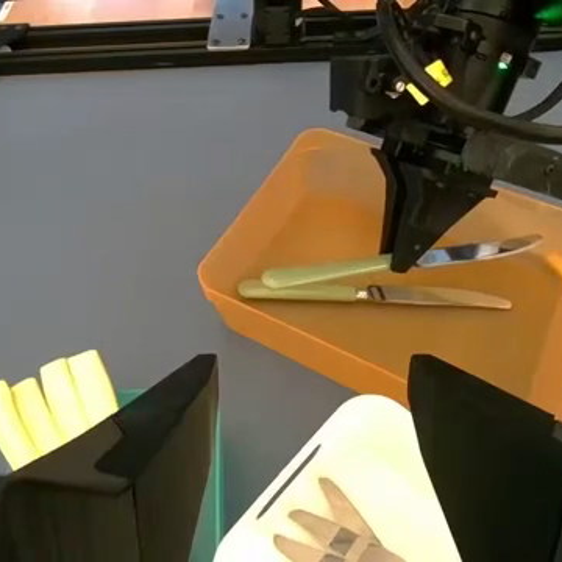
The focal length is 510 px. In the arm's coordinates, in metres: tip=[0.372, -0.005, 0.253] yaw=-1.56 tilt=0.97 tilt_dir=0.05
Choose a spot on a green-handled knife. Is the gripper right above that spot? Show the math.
Green-handled knife: at (325, 277)
Going straight down, the gripper lands at: (304, 552)
Gap right in the image: about 0.025 m
Gap up in the image: about 0.199 m
Image right, in the arm's axes = (cos(yaw), sin(yaw)) = (cos(-1.56), sin(-1.56)) = (0.011, -1.000)
Image up, in the arm's axes = (-sin(yaw), cos(yaw)) = (1.000, 0.011)
Move = gap right * image right + gap up * image up = 0.025 * (0.011, -1.000) + 0.199 * (1.000, 0.011) = (0.199, -0.023) m
Target = tip + move = (0.372, -0.005) + (0.199, -0.023) = (0.571, -0.028) m
Distance to move = sqrt(0.199^2 + (-0.023)^2) = 0.200 m
Lined up (within 0.02 m)? 0.200 >= 0.02, so no
